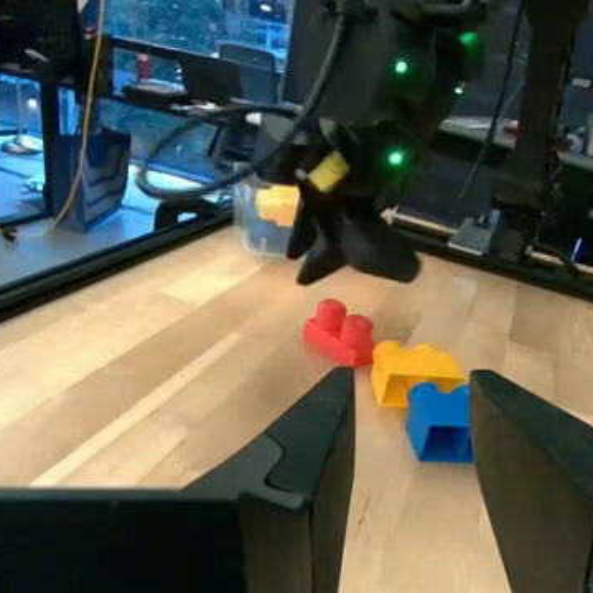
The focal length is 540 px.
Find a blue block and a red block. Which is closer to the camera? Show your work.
Blue block: at (438, 410), depth ≈ 36.7 cm
Red block: at (336, 331), depth ≈ 46.7 cm
Compare the depths: 36.7 < 46.7
Answer: blue block
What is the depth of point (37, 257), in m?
2.376
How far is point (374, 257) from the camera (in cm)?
35.3
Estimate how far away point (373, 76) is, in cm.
28.9
